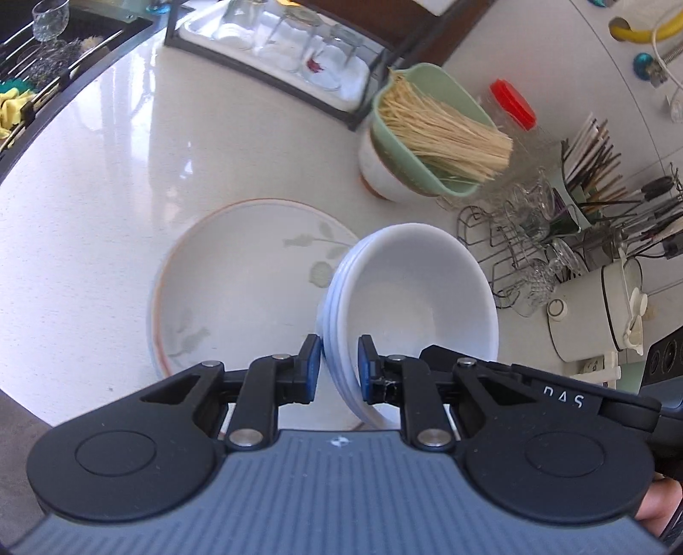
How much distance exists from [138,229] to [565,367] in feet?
2.44

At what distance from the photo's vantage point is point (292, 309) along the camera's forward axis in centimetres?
25.1

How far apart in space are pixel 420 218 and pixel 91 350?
0.39 m

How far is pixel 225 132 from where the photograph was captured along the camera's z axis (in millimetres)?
298

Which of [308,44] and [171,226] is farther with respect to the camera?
[308,44]

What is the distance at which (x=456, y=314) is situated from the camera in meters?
0.20

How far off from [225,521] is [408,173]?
30.8cm

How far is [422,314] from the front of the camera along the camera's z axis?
0.21 m

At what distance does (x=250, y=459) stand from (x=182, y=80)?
38.7 centimetres

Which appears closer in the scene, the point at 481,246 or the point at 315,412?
the point at 315,412

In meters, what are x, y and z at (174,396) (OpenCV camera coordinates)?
(-0.048, 0.036, 0.077)

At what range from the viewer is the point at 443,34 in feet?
1.03

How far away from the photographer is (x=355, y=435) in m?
0.06

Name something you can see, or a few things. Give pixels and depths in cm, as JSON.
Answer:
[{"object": "large floral plate", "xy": [239, 290], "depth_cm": 23.1}, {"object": "white pot", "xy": [598, 316], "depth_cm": 42.2}, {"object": "utensil holder", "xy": [563, 188], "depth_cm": 43.3}]

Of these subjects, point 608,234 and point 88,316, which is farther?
point 608,234

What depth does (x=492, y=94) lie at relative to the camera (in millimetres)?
384

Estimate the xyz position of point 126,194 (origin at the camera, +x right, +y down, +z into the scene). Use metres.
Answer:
(-0.187, -0.066, 0.228)

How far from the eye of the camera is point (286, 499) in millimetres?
43
